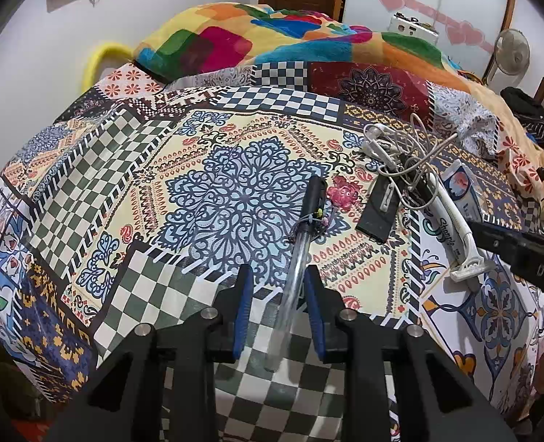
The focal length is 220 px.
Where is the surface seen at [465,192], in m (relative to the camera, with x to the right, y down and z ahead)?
(0.171, -0.024, 0.142)

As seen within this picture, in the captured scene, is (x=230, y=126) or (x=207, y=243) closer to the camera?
(x=207, y=243)

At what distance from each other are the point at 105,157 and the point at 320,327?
26.0 centimetres

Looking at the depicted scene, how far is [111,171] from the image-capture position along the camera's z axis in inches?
7.03

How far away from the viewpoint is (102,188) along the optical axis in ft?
0.547

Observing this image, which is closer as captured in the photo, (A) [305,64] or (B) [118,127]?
(B) [118,127]

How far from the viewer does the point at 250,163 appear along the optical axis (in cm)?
17.6

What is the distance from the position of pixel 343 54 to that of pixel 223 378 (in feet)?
1.371

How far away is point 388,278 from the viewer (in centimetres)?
12.5

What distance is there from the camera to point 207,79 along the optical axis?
370mm

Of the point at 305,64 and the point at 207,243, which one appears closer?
the point at 207,243

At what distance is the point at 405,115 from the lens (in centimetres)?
28.2

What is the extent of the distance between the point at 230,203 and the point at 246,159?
4.6 cm

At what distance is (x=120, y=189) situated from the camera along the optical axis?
0.166m

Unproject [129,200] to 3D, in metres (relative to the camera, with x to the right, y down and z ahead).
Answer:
(-0.119, -0.017, 0.159)

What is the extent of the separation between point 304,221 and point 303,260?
0.025 m

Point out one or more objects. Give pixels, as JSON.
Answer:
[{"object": "clear pen", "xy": [297, 251]}]

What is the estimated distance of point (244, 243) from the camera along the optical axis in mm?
138
